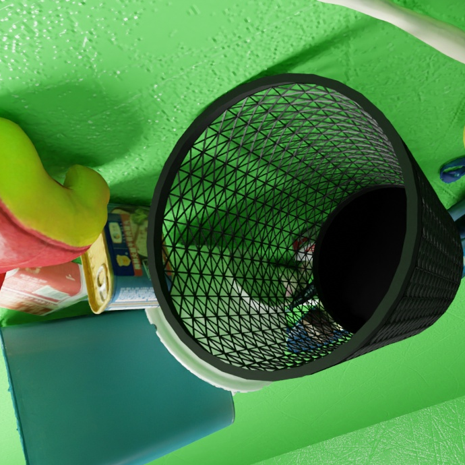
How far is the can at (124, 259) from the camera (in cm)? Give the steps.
Edges: (119, 204), (119, 310)
True size ≈ 9.3 cm
Apparent size = 310 − 204 = 106 px
Focal length ≈ 620 px
Distance = focal length × true size ÷ apparent size = 620 × 9.3 ÷ 106 = 54.4 cm
